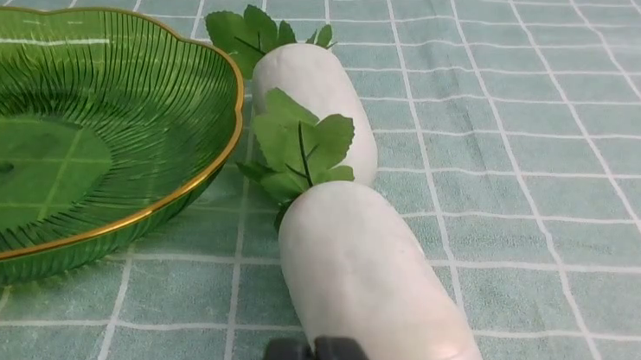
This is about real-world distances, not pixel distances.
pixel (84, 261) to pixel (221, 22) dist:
203 millimeters.
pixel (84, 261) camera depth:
320 millimeters.
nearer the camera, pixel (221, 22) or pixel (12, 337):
Pixel (12, 337).
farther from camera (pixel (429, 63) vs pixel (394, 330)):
Pixel (429, 63).
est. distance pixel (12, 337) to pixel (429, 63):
329 millimeters.
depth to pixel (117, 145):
426 millimeters.
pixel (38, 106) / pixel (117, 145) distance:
66 millimeters.
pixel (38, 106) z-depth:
456 millimeters.
